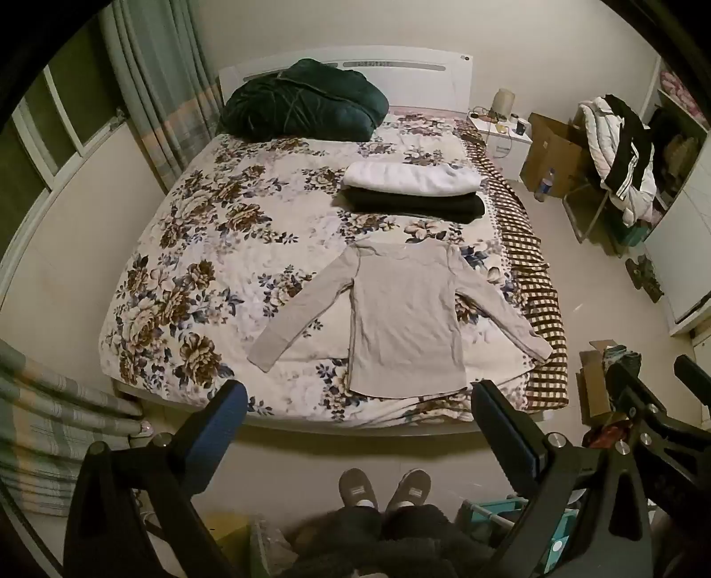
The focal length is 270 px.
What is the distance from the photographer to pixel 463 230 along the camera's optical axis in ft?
2.91

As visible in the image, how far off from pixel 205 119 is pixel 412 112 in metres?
1.48

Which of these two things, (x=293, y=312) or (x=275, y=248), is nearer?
(x=293, y=312)

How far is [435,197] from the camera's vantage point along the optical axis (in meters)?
0.86

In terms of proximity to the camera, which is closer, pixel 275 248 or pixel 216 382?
pixel 216 382

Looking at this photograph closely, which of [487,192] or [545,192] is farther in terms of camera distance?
[545,192]

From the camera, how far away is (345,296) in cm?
78.9

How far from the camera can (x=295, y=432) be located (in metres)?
1.01

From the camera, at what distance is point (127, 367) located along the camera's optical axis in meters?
0.69

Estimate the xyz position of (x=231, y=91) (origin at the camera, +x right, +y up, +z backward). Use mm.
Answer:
(-952, 1601, -1459)

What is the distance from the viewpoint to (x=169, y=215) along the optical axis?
40.38 inches

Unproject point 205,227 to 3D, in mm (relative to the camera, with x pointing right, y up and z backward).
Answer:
(-614, 300, -963)

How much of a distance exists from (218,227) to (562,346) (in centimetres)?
130.5

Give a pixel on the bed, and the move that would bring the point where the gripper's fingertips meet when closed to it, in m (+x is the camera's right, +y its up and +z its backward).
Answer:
(213, 248), offset (-0.529, 0.228, -0.772)

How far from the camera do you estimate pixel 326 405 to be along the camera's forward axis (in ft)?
2.14

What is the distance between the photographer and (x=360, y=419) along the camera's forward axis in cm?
64.6

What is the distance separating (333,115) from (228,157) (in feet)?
2.02

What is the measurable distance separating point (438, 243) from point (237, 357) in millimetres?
717
